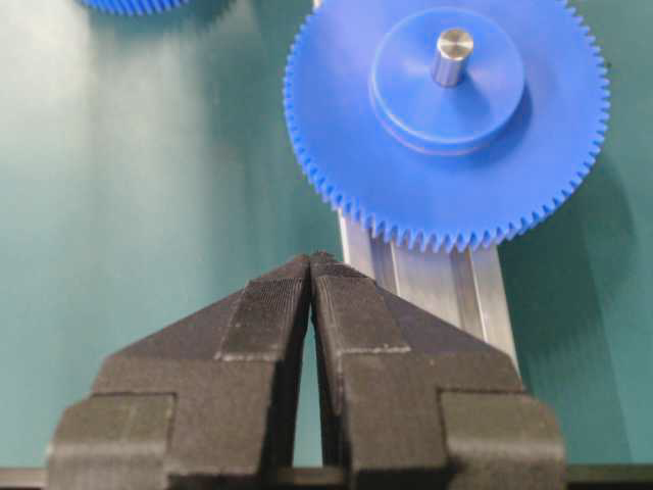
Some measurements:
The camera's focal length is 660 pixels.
**Question:** nearer the camera? the larger blue gear at column 449, row 123 or the point at column 263, row 174
A) the point at column 263, row 174
B) the larger blue gear at column 449, row 123
**Answer:** B

**Question:** Which one is deeper in the image, the point at column 138, row 435 or the point at column 19, row 332?
A) the point at column 138, row 435
B) the point at column 19, row 332
**Answer:** B

**Question:** Which is nearest the camera out of the point at column 616, row 137 and the point at column 219, row 336?
A) the point at column 616, row 137
B) the point at column 219, row 336
**Answer:** B

**Question:** Looking at this photo, what's the depth of the point at column 583, row 439?
A) 257 millimeters
B) 129 millimeters
C) 32 millimeters
D) 65 millimeters
**Answer:** A

**Question:** What depth does the camera see the point at column 119, row 211 at?
A) 155 millimeters
B) 290 millimeters
**Answer:** B

**Question:** Estimate how far the point at column 119, row 211 lies from the larger blue gear at column 449, row 123 in the physical scene.
A) 300 millimeters
B) 603 millimeters
C) 1215 millimeters
D) 149 millimeters
**Answer:** D

